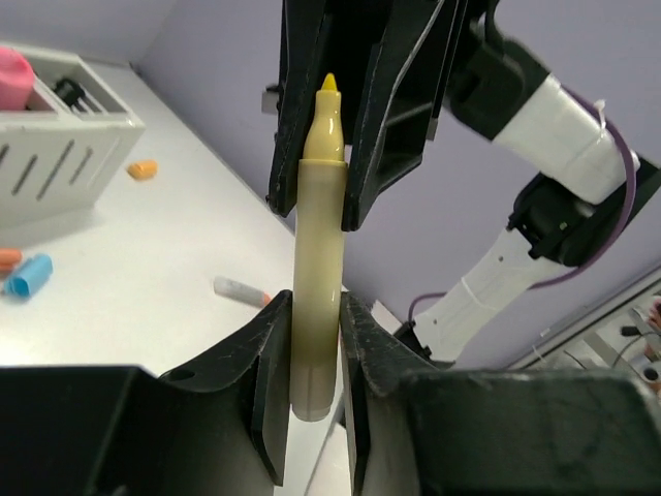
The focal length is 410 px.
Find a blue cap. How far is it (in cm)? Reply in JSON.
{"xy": [31, 276], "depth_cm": 34.9}
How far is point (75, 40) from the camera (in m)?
0.705
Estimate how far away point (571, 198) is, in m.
0.408
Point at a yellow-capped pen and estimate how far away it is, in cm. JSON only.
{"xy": [322, 165], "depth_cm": 10.9}
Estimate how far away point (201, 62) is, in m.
0.833
